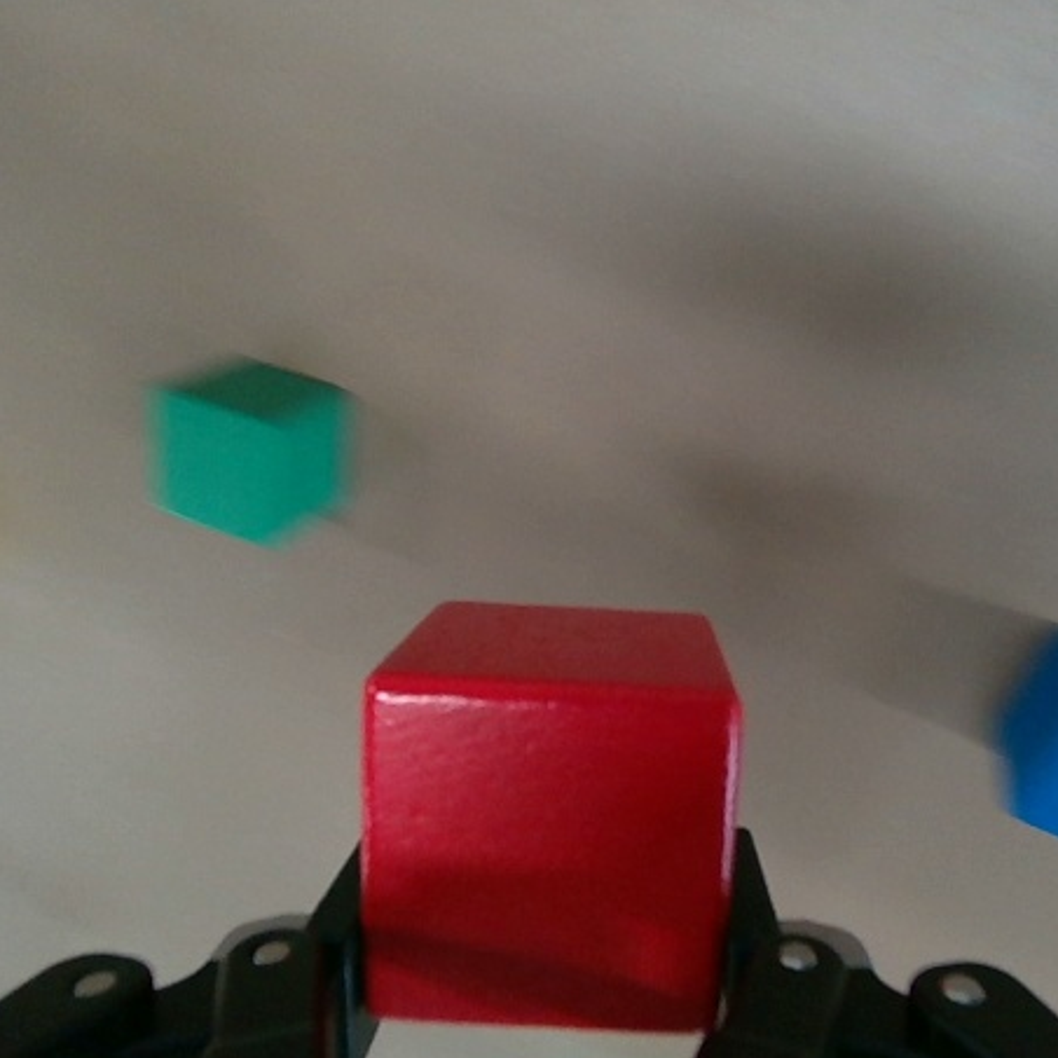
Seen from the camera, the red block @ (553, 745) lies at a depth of 12 cm.
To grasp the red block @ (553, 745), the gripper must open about 5 cm.
